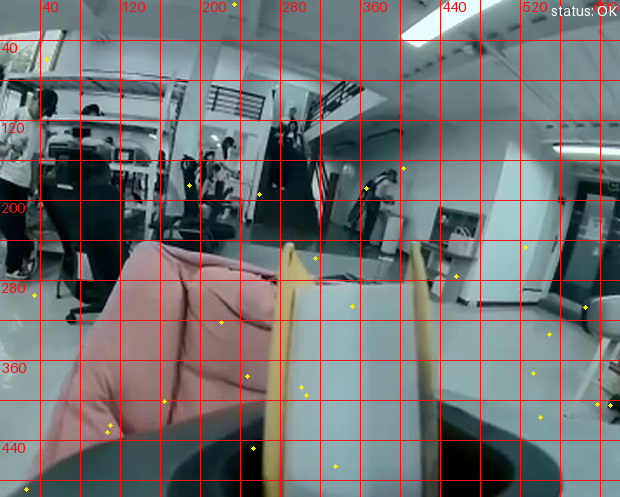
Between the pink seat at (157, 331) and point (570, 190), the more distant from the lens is point (570, 190).
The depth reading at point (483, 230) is 3.0 metres.
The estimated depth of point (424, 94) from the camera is 3.2 metres.
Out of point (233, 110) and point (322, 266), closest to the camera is point (322, 266).
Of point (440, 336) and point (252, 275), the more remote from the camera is point (440, 336).
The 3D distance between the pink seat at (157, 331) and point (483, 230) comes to 3.6 metres.
